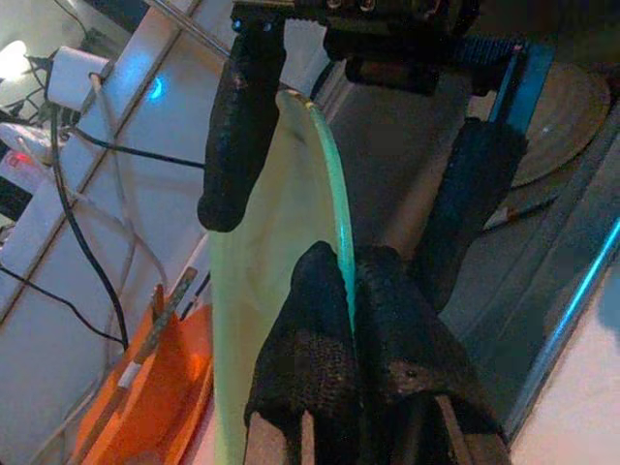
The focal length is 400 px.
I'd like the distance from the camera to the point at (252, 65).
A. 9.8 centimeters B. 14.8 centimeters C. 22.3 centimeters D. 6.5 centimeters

B

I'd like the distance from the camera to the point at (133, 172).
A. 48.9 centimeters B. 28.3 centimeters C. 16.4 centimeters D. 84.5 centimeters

A

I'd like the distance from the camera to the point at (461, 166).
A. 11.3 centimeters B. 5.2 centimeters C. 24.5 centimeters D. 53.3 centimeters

A

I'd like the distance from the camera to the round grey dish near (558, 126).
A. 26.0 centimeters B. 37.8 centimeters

B

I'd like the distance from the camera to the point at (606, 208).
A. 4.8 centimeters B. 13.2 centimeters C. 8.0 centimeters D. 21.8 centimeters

B

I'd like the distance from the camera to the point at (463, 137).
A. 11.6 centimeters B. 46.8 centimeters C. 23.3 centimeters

A

